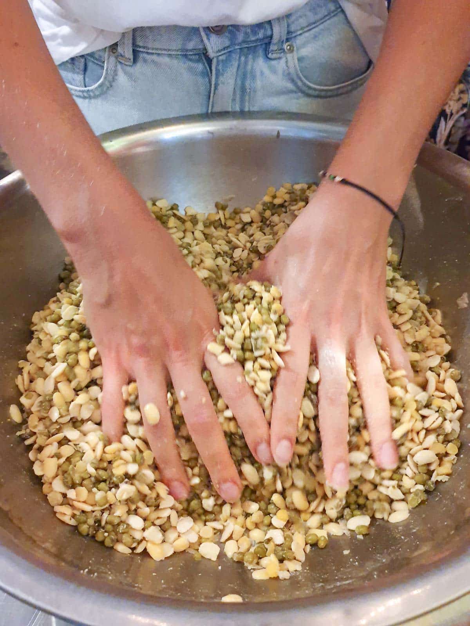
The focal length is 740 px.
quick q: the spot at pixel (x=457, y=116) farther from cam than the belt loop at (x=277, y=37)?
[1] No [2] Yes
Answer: [2]
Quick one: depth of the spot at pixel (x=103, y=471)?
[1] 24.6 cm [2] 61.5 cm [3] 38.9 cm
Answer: [2]
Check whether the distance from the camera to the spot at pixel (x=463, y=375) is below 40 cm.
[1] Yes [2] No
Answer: [2]
